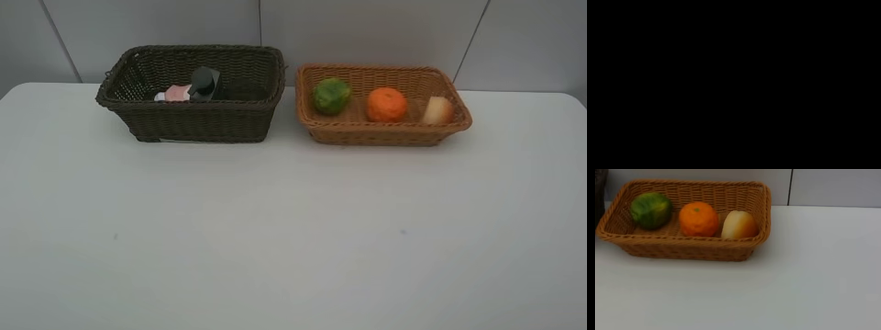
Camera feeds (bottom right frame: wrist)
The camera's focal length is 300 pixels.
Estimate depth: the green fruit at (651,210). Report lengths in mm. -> Relative to the camera, the green fruit at (651,210) sits at a depth of 564 mm.
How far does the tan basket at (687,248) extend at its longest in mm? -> Physically, the tan basket at (687,248) is about 297 mm in length.
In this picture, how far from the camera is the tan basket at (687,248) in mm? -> The picture puts the tan basket at (687,248) at a depth of 516 mm.
